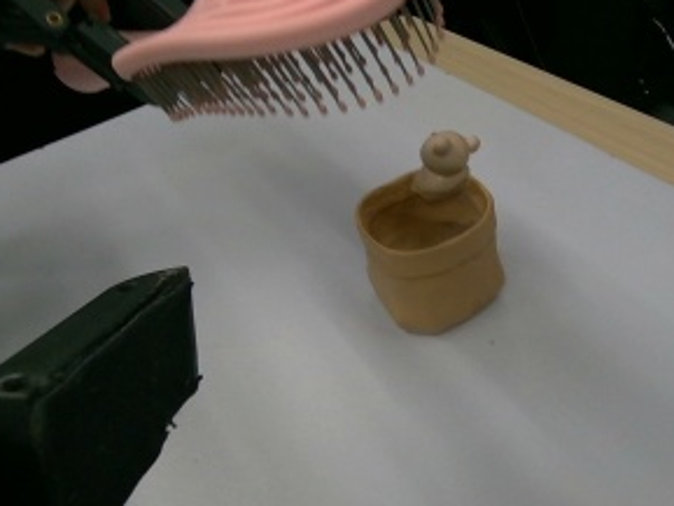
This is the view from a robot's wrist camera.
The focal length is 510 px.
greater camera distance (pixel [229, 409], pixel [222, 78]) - Pixel [229, 409]
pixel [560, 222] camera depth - 0.351 m
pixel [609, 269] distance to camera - 0.316 m
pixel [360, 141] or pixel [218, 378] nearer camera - Pixel [218, 378]
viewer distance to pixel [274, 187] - 0.442 m
